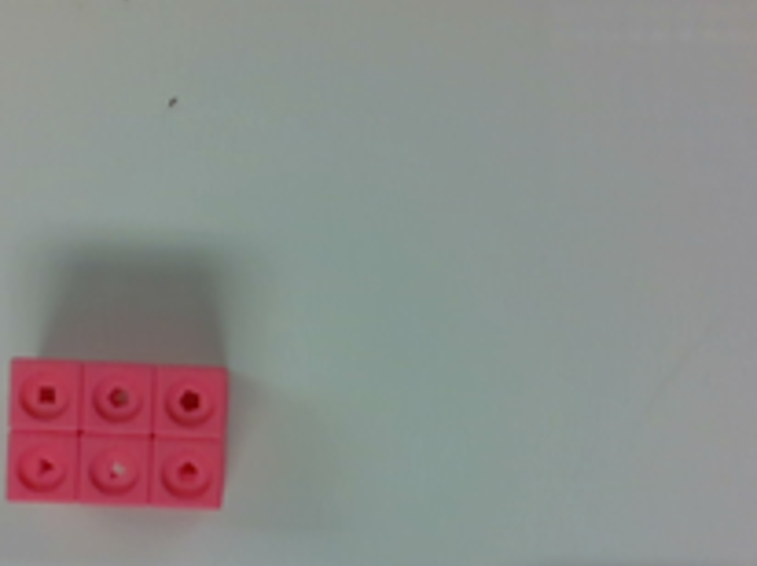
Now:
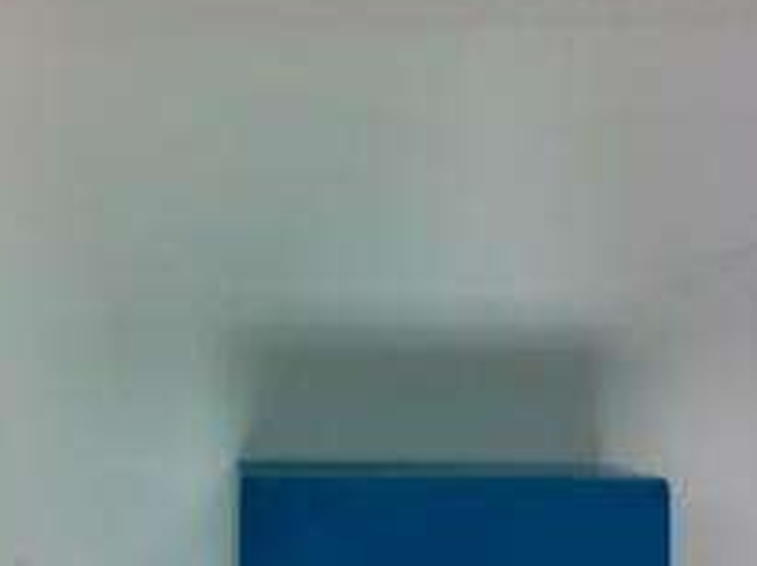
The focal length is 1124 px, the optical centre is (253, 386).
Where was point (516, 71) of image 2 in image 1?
[677, 427]
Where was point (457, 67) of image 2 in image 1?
[641, 424]
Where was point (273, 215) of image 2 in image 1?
[531, 511]
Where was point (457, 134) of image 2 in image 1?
[641, 463]
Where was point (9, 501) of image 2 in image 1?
out of view
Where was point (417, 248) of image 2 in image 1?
[617, 531]
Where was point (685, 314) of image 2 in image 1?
out of view
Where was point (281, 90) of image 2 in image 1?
[535, 438]
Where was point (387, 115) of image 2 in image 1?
[599, 452]
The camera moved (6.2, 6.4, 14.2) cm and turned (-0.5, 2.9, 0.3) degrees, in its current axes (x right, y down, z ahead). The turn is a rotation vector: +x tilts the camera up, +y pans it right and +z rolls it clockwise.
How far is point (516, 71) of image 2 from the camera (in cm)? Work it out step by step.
Same point in image 1: (677, 427)
Lens distortion: small
Without the rotation = (677, 427) rotated by (0.5, -2.9, -0.3) degrees = (613, 415)
Shift in y = 415 - 71 = 344 px
Pixels from centre = 415 - 386 = 29 px
Depth = (focal length × move down - pixels from centre × move ahead) / shift = (1124 × 6.4 - 29 × 14.2) / 344 = (7193.6 - 411.8) / 344 = 6781.8 / 344 = 19.7 cm
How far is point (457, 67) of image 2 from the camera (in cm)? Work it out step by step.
Same point in image 1: (641, 424)
Lens distortion: small
Without the rotation = (641, 424) rotated by (0.5, -2.9, -0.3) degrees = (578, 412)
Shift in y = 412 - 67 = 345 px
Pixels from centre = 412 - 386 = 26 px
Depth = (focal length × move down - pixels from centre × move ahead) / shift = (1124 × 6.4 - 26 × 14.2) / 345 = (7193.6 - 369.2) / 345 = 6824.4 / 345 = 19.8 cm
